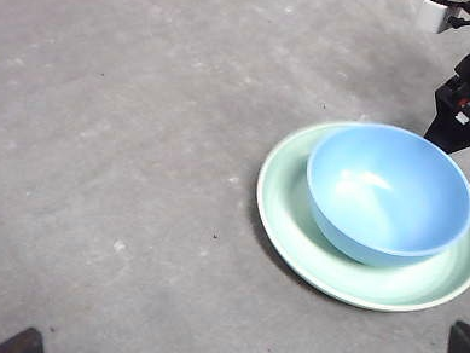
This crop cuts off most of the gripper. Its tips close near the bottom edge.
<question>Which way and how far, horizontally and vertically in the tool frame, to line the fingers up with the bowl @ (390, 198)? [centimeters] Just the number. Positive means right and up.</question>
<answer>(13.0, -9.8)</answer>
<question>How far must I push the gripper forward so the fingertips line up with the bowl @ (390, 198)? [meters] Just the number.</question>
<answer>0.373</answer>
